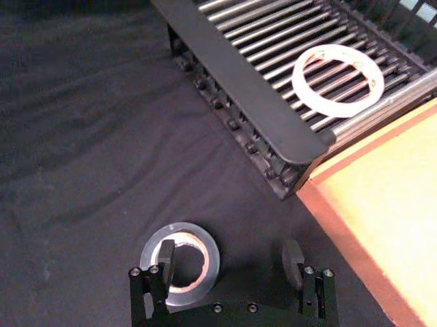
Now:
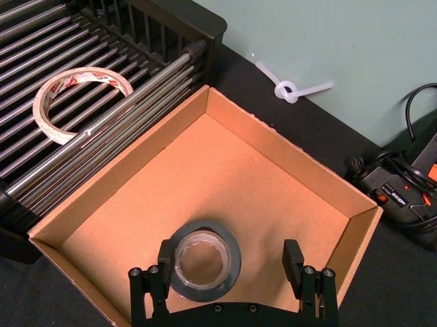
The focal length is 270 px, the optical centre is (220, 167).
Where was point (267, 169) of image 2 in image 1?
out of view
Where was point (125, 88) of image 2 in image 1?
[372, 70]
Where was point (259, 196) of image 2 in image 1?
out of view
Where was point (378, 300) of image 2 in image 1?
out of view
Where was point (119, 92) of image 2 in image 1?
[360, 74]
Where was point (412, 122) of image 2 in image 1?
out of view
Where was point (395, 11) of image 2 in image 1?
out of view
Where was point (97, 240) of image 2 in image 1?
[336, 197]
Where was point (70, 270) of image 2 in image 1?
[326, 214]
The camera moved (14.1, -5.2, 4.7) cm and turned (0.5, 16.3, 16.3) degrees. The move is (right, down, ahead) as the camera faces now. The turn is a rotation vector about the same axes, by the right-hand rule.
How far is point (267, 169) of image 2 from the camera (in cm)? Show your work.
Match in image 1: out of view, so can't triangulate
Estimated depth ≈ 28.0 cm
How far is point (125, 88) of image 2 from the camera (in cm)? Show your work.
Match in image 1: (372, 70)
Lens distortion: small
With the camera's turn undone = (372, 70) rotated by (-0.5, -16.3, -16.3) degrees = (255, 57)
Disparity in x = 255 - 125 = 130 px
Pixels from centre = 255 - 220 = 35 px
Depth = (focal length × move right - pixels from centre × move ahead) / disparity = (270 × 14.1 - 35 × 4.7) / 130 = (3807 - 164.5) / 130 = 3642.5 / 130 = 28.0 cm
